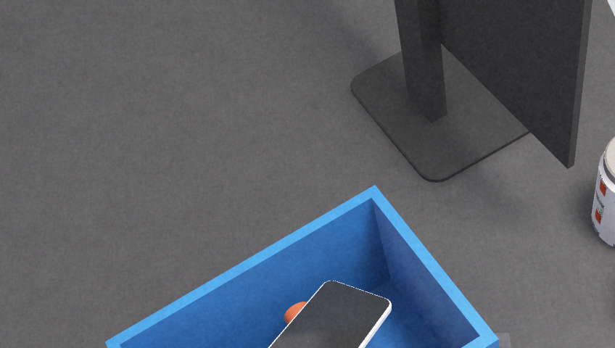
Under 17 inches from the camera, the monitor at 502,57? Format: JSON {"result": false}
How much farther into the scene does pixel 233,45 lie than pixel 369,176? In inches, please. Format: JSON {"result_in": 7.7}
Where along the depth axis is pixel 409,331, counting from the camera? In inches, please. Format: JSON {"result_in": 34.6}
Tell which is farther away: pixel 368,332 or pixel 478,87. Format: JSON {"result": "pixel 478,87"}
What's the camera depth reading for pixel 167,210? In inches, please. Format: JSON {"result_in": 41.4}
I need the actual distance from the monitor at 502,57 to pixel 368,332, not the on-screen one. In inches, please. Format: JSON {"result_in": 12.1}
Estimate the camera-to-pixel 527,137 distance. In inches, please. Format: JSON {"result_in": 39.6}
